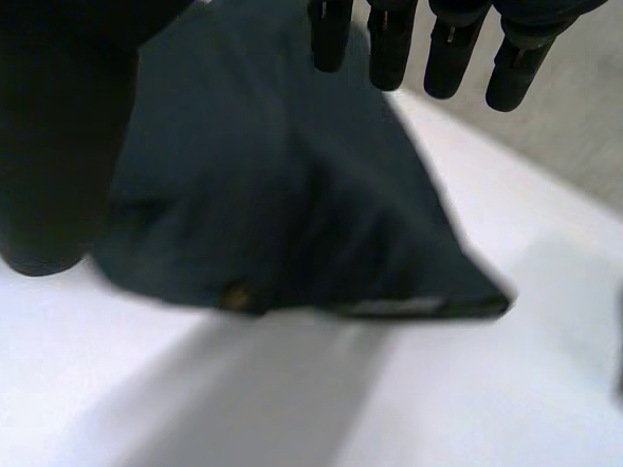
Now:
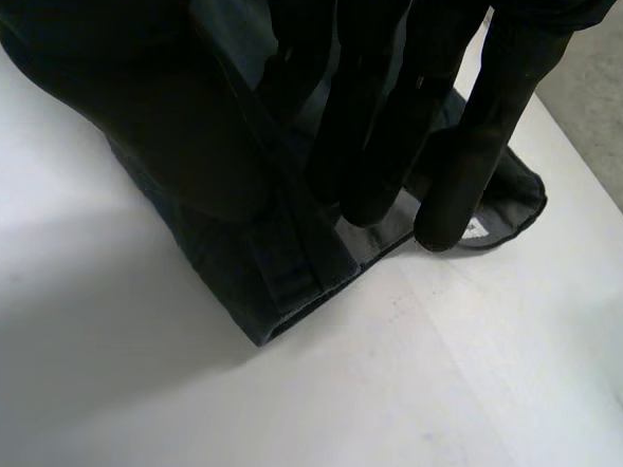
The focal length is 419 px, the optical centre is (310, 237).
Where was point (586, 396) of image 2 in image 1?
[532, 361]
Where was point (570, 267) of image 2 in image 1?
[479, 237]
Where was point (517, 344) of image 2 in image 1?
[442, 344]
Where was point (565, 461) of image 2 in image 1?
[528, 442]
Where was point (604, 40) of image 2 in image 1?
[430, 21]
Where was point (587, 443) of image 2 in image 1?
[547, 409]
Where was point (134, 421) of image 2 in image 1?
out of view
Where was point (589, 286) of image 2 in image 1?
[504, 246]
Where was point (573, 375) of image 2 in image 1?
[512, 346]
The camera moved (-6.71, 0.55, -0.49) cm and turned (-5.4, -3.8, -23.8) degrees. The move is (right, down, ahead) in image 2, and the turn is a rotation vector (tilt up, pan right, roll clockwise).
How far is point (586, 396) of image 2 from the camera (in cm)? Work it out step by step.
Match in image 1: (532, 361)
Lens distortion: small
Without the rotation = (532, 361) rotated by (5.4, 3.8, 23.8) degrees = (498, 407)
Parallax in x = 498 − 586 = -88 px
Pixels from centre = 498 − 310 = 188 px
Depth = (focal length × move right − pixels from centre × move ahead) ÷ parallax = (419 × (-6.71) − 188 × (-0.49)) ÷ (-88) = (-2811.49 − (-92.12)) ÷ (-88) = -2719.37 ÷ (-88) = 30.9 cm
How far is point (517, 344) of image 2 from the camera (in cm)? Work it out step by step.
Match in image 1: (442, 344)
Lens distortion: small
Without the rotation = (442, 344) rotated by (5.4, 3.8, 23.8) degrees = (422, 355)
Parallax in x = 422 − 517 = -95 px
Pixels from centre = 422 − 310 = 112 px
Depth = (focal length × move right − pixels from centre × move ahead) ÷ parallax = (419 × (-6.71) − 112 × (-0.49)) ÷ (-95) = (-2811.49 − (-54.88)) ÷ (-95) = -2756.61 ÷ (-95) = 29.0 cm
